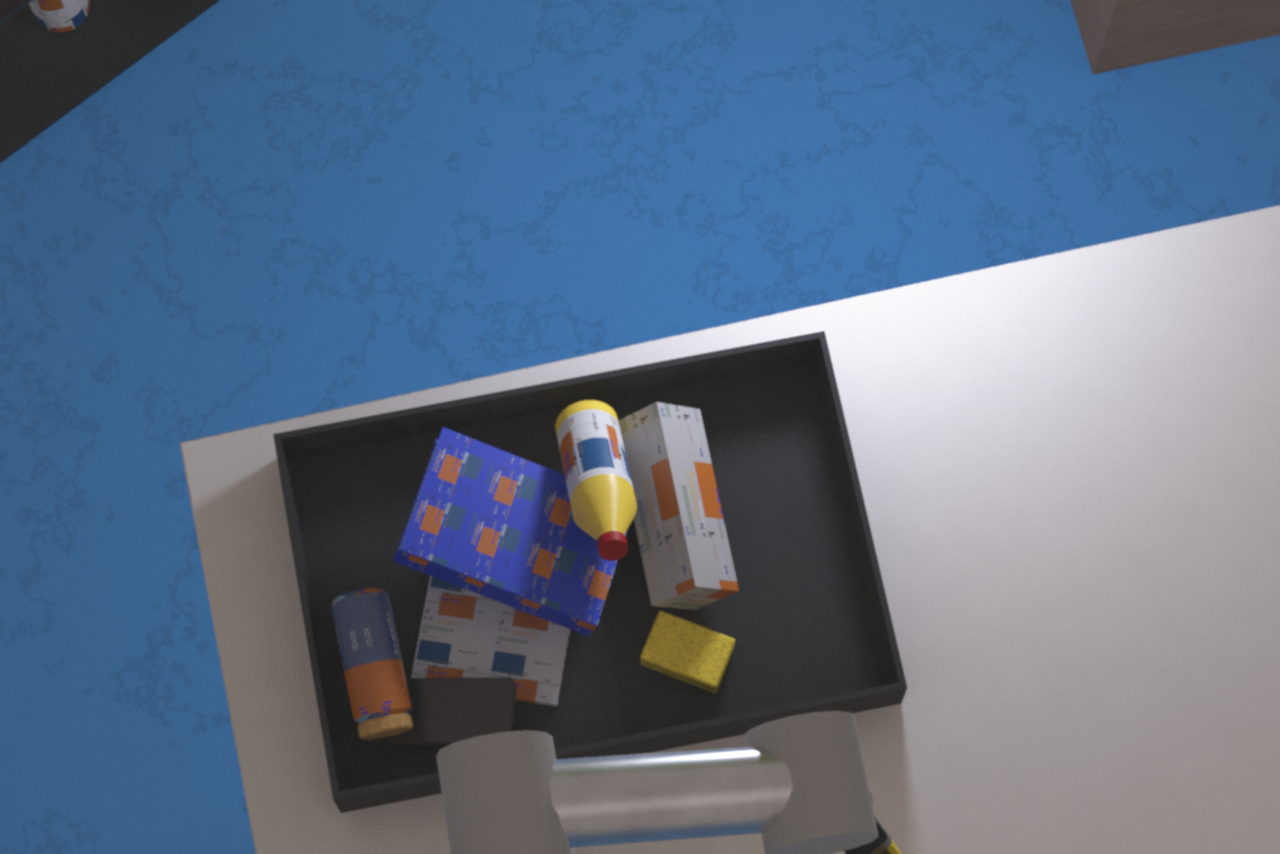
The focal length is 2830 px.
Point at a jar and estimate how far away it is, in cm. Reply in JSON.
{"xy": [372, 663], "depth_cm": 290.3}
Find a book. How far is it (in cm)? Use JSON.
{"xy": [504, 534], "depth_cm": 293.5}
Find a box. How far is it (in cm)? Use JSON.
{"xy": [677, 507], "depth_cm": 295.5}
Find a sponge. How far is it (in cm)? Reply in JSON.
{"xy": [687, 652], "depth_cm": 296.3}
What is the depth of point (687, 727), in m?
2.902
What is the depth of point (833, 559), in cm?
303.2
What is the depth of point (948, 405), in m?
3.089
